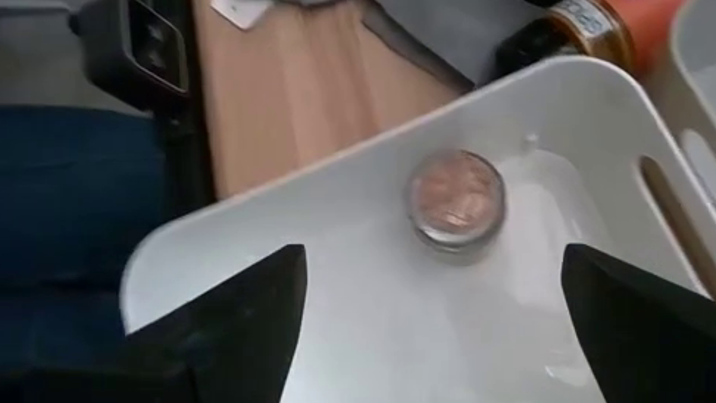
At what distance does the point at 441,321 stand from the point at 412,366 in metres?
0.026

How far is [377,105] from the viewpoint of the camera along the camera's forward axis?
0.257 m

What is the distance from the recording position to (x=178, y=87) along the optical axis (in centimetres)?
26.2

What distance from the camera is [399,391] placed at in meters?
0.227

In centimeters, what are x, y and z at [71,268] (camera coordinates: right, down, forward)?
(-29.7, 6.9, 52.0)

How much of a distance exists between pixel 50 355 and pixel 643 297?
513 millimetres

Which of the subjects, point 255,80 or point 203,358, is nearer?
point 203,358

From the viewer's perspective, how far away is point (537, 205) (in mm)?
227

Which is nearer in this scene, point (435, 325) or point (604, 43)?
point (604, 43)

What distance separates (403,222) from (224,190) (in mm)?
103

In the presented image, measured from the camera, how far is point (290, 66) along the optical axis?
275mm

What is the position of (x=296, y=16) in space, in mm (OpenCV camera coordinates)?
(-36, -109, 280)

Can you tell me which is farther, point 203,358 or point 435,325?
point 435,325

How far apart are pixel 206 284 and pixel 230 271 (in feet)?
0.055

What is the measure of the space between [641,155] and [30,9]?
1.524 metres

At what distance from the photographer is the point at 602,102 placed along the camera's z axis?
171 mm

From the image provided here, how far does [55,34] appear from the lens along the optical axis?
4.476 ft

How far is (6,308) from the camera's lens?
1.595ft

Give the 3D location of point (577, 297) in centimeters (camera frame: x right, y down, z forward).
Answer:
(5.0, 2.2, 10.5)

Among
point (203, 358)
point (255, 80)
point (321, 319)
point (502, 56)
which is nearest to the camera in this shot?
point (203, 358)

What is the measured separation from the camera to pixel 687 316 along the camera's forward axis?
0.229 feet

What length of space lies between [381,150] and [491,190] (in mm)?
44

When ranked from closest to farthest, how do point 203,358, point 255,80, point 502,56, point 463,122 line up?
1. point 203,358
2. point 463,122
3. point 502,56
4. point 255,80
